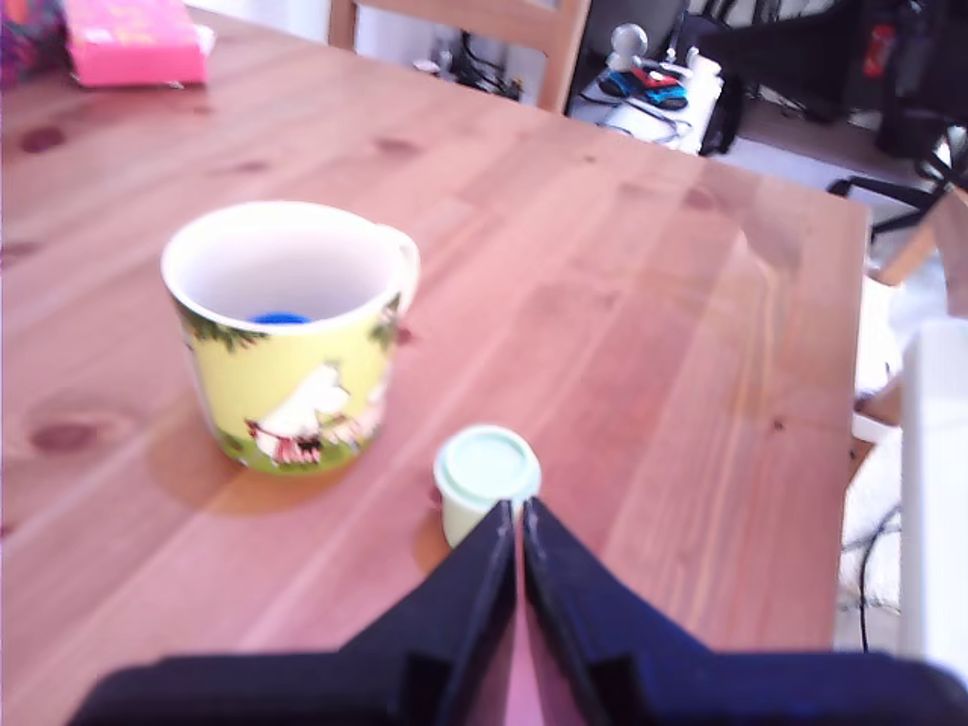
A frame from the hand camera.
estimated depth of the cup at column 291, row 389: 23.4 cm
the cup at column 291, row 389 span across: 7.5 cm
